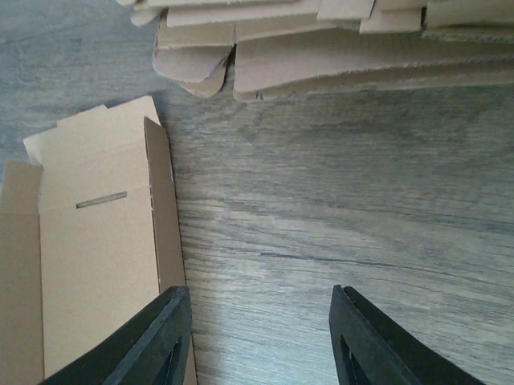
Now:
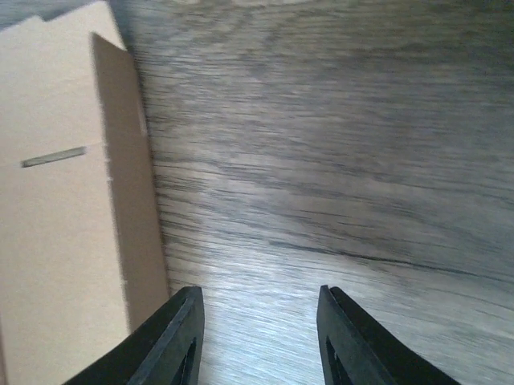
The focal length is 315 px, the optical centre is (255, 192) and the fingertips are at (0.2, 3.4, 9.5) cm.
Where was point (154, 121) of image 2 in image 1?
[179, 172]
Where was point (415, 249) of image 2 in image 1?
[358, 252]
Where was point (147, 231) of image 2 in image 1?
[173, 249]
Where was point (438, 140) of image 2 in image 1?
[366, 179]
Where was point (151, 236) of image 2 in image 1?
[176, 254]
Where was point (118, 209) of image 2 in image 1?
[157, 232]
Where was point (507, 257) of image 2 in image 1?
[415, 252]
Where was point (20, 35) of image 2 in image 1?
[88, 117]
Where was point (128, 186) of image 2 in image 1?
[162, 215]
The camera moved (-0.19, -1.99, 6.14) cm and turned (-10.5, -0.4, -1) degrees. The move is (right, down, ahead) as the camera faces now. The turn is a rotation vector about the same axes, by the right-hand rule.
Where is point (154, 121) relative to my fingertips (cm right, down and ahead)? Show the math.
Match in image 1: (179, 172)
Lens distortion: small
With the camera's turn undone = (179, 172) rotated by (10.5, 0.4, 1) degrees = (180, 111)
Parallax in x = 180 − 154 = 26 px
Pixels from centre = 180 − 255 = -75 px
Depth = (focal length × move right − pixels from centre × move ahead) / parallax = (315 × (-0.19) − (-75) × 6.14) / 26 = (-59.85 − (-460.5)) / 26 = 400.65 / 26 = 15.4 cm
Right of the camera = (x − centre x) × depth / focal length = (154 − 255) × 15.4 / 315 = -4.9 cm
Down from the camera = (y − centre y) × depth / focal length = (121 − 192) × 15.4 / 315 = -3.5 cm
Offset = (right, down, depth) − fingertips = (-4.9, -3.5, 15.4) − (0.2, 3.4, 9.5) = (-5.1, -6.9, 5.9) cm
Is that point where the fingertips would close? no
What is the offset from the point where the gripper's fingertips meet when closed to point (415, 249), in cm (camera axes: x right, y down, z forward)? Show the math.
Match in image 1: (358, 252)
Lens distortion: small
With the camera's turn undone = (358, 252) rotated by (10.5, 0.4, 1) degrees = (358, 195)
Parallax in x = 358 − 415 = -57 px
Pixels from centre = 358 − 255 = 103 px
Depth = (focal length × move right − pixels from centre × move ahead) / parallax = (315 × (-0.19) − 103 × 6.14) / (-57) = (-59.85 − 632.42) / (-57) = -692.27 / (-57) = 12.1 cm
Right of the camera = (x − centre x) × depth / focal length = (415 − 255) × 12.1 / 315 = 6.1 cm
Down from the camera = (y − centre y) × depth / focal length = (249 − 192) × 12.1 / 315 = 2.2 cm
Offset = (right, down, depth) − fingertips = (6.1, 2.2, 12.1) − (0.2, 3.4, 9.5) = (5.9, -1.2, 2.6) cm
Is that point where the fingertips would close? no
